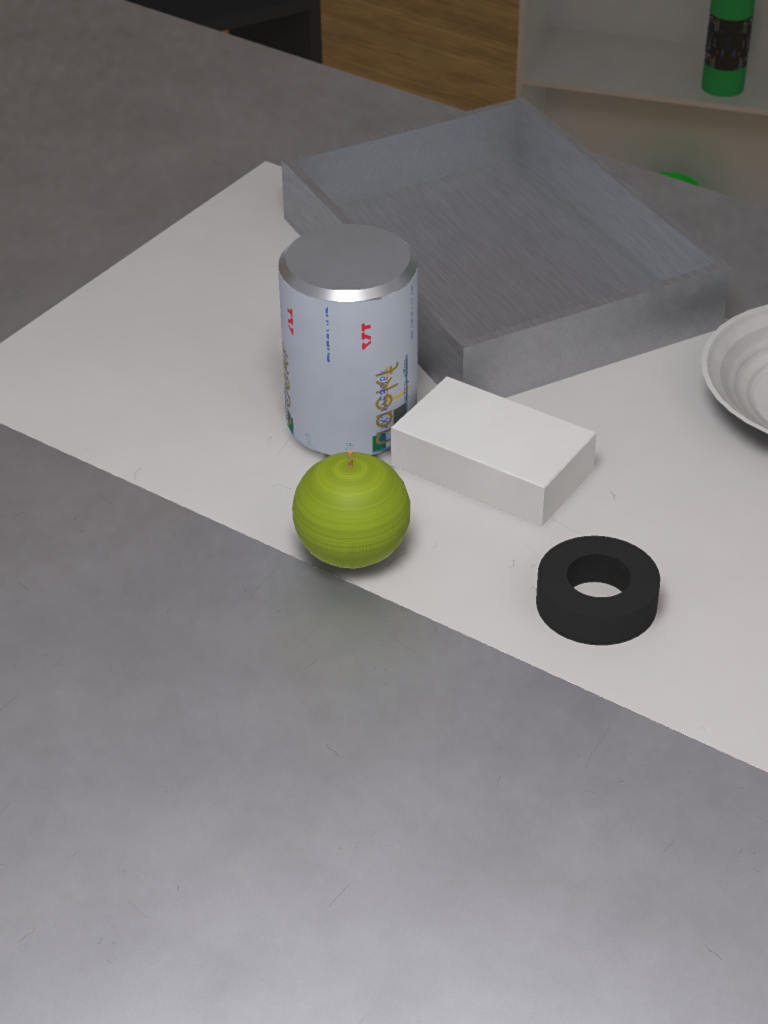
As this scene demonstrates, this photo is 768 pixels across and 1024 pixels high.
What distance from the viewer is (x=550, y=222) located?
3.958ft

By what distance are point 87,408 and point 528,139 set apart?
382mm

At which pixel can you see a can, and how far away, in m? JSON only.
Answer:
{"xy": [348, 336], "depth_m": 0.965}

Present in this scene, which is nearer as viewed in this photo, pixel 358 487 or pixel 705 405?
pixel 358 487

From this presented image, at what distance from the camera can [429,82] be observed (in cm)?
330.9

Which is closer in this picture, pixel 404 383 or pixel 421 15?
pixel 404 383

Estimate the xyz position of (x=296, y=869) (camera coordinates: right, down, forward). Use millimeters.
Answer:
(-38, 155, 802)

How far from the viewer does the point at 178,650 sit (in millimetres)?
907

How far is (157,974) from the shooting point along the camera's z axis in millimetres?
761

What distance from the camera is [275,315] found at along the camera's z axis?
1.13m

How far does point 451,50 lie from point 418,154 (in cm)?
226.0

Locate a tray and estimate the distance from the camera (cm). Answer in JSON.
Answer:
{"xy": [516, 246], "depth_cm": 118.4}

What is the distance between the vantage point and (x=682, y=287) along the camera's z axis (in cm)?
108.0

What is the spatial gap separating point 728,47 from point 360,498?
71.63 inches

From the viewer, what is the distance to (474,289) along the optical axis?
3.760ft

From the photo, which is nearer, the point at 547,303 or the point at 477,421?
the point at 477,421

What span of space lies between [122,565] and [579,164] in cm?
43.9

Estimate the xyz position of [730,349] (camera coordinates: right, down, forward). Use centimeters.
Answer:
(20.0, -9.4, 106.9)

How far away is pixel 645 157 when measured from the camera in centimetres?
286.7
